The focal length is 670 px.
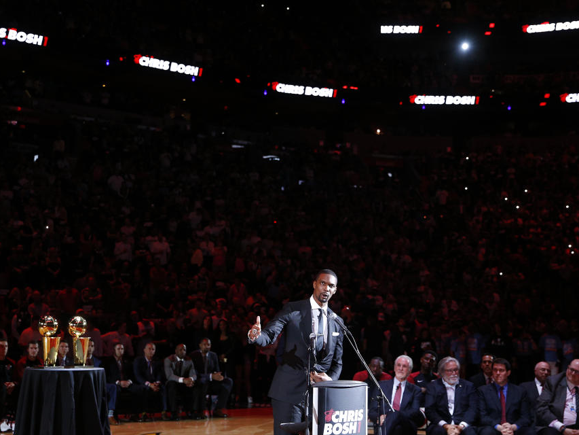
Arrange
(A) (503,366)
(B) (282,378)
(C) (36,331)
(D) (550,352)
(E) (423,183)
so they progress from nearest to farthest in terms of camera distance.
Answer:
(B) (282,378) → (A) (503,366) → (C) (36,331) → (D) (550,352) → (E) (423,183)

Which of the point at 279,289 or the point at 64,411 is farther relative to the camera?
the point at 279,289

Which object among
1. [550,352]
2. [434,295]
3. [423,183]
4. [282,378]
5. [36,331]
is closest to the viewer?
[282,378]

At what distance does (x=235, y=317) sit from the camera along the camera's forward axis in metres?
13.3

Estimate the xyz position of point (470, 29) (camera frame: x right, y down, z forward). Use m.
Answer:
(8.43, -8.76, 31.54)

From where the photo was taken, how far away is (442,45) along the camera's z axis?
107ft

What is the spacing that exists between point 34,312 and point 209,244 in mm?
5747

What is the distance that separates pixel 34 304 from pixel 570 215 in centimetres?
1715

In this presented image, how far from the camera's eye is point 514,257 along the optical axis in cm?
1974

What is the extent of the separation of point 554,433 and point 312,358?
4.68 meters

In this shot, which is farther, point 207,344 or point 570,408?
point 207,344

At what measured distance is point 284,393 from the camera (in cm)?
521

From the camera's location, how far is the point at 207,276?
1530 centimetres

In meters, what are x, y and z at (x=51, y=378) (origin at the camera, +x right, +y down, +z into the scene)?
(-2.02, 1.37, 5.72)

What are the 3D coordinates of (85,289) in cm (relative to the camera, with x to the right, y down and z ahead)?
(-394, 140, 1297)

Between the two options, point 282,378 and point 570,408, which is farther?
point 570,408

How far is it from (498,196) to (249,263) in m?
11.0

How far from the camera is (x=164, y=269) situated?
15390 millimetres

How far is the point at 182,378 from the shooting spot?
1124cm

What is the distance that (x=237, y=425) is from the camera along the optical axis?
10.5 metres

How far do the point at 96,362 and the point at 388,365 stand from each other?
6171mm

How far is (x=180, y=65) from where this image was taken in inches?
996

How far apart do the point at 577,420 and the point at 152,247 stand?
10.3 meters
